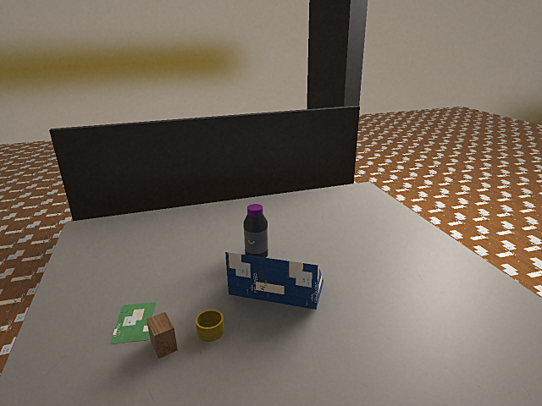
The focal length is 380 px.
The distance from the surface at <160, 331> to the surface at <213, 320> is 9.2 centimeters.
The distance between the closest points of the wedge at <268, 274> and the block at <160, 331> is 12.2 centimeters.
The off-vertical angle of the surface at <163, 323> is 90°.
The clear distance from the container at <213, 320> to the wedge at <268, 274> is 6.9 centimeters.
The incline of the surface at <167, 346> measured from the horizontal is 90°.
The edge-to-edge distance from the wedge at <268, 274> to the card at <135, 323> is 12.2 centimeters.
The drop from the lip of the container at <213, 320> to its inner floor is 1.9 centimeters.
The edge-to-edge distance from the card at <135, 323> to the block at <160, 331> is 0.6 centimeters.
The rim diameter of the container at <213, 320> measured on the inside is 3.6 centimeters.
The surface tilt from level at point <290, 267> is 90°.
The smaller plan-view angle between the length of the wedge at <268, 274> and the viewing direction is 74°.
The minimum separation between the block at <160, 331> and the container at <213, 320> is 3.4 centimeters.
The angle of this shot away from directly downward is 65°.
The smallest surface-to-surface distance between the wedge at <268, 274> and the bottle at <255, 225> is 3.2 centimeters.
